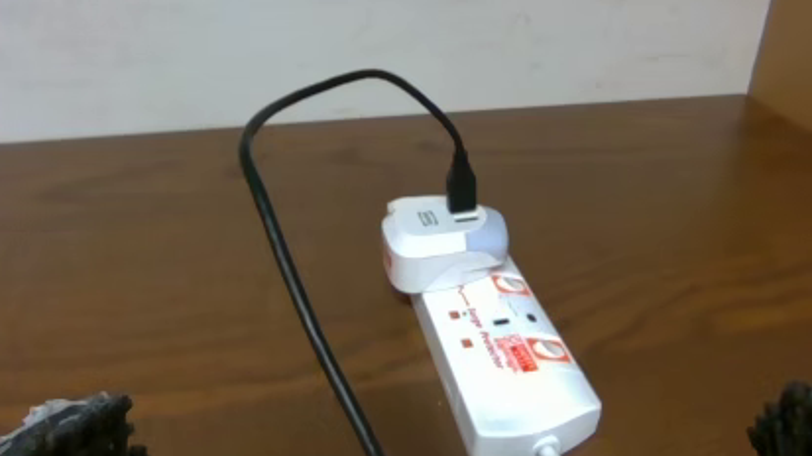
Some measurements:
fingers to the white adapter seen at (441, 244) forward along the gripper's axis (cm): 24.0
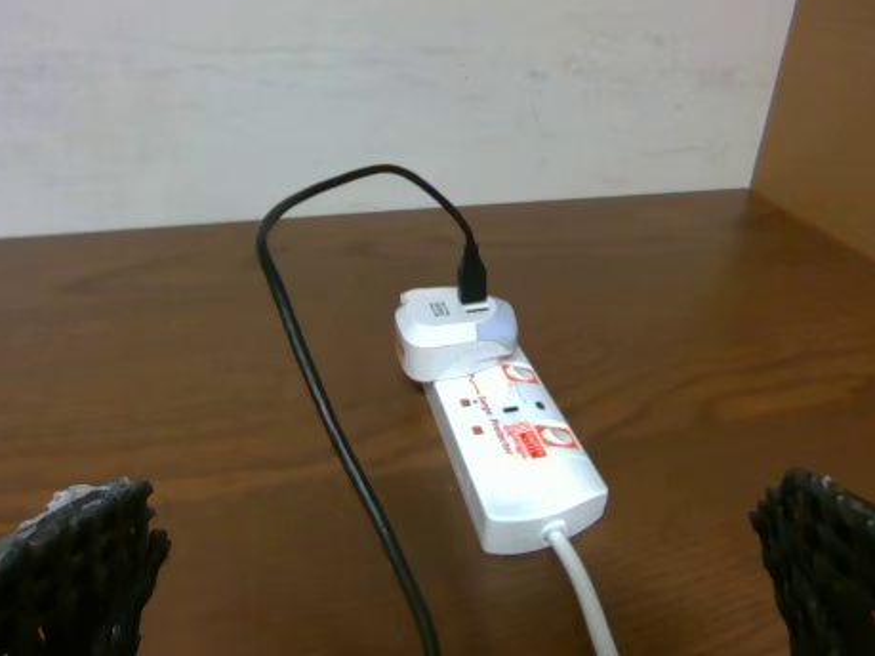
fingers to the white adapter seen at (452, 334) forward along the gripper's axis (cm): 24.0
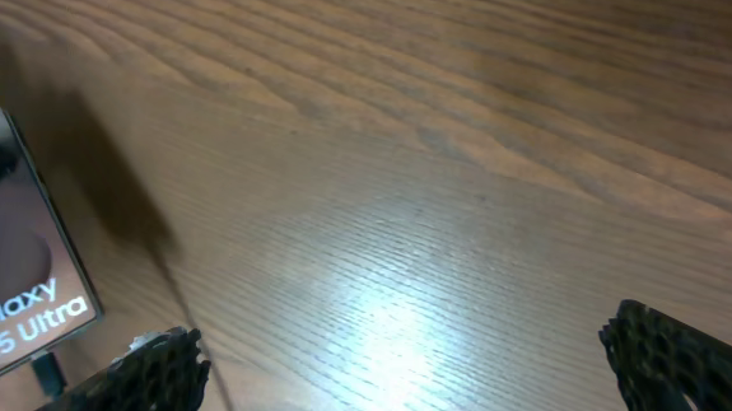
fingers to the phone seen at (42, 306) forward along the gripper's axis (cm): 13.1
